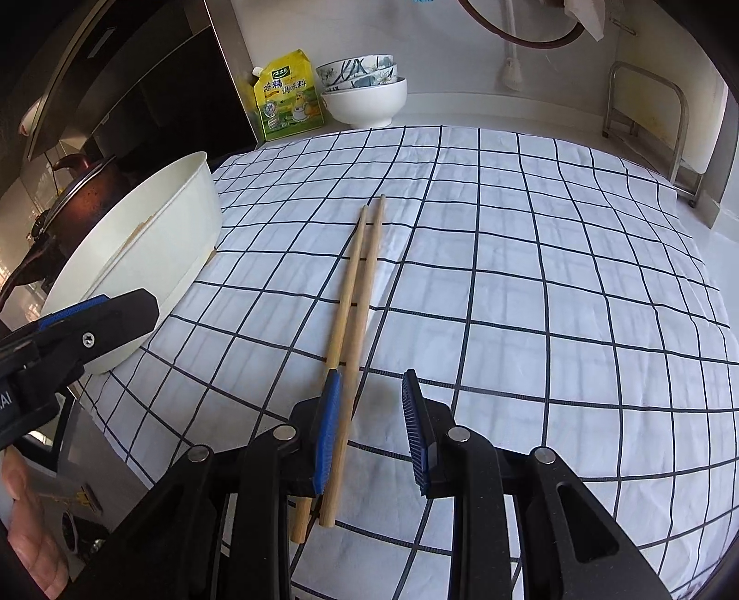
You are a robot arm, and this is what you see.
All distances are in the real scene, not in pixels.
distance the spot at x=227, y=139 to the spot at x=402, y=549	64.3cm
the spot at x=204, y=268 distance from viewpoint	23.2cm
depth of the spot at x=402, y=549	8.9cm
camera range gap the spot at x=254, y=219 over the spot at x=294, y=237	4.0cm
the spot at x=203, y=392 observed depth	15.3cm
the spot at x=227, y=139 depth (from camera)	43.5cm
